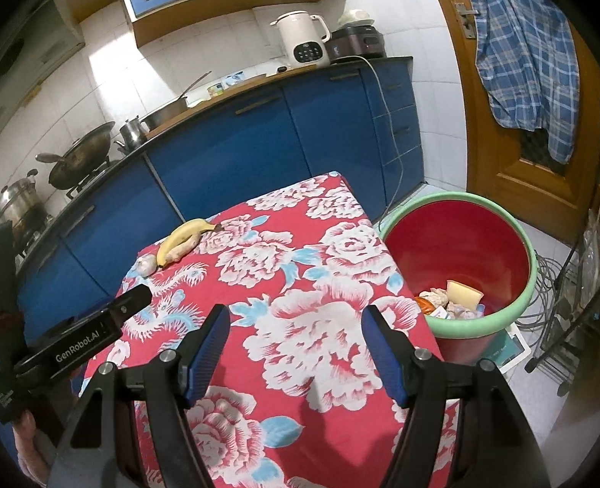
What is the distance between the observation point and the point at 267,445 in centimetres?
14.5

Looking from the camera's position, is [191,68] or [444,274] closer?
[444,274]

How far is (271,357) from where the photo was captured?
8.59 inches

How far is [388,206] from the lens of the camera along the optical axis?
3.837ft

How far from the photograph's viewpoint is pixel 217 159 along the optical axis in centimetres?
64.3

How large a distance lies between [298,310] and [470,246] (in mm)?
333

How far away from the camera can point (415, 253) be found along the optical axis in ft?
1.30

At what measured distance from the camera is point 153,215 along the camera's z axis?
0.60 metres

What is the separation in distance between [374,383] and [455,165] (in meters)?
1.30

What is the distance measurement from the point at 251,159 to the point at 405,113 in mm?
845

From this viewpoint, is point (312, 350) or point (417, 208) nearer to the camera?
point (312, 350)

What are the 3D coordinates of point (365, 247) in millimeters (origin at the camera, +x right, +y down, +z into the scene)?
(84, 5, 294)

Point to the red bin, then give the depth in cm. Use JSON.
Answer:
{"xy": [458, 261], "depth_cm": 38.5}

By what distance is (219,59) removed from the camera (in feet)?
2.83

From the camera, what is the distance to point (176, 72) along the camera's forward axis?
785mm

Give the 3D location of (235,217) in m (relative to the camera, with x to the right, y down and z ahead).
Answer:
(-0.138, -0.057, 0.486)

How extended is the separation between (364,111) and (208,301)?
36.30 inches

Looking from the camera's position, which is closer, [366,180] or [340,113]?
[340,113]
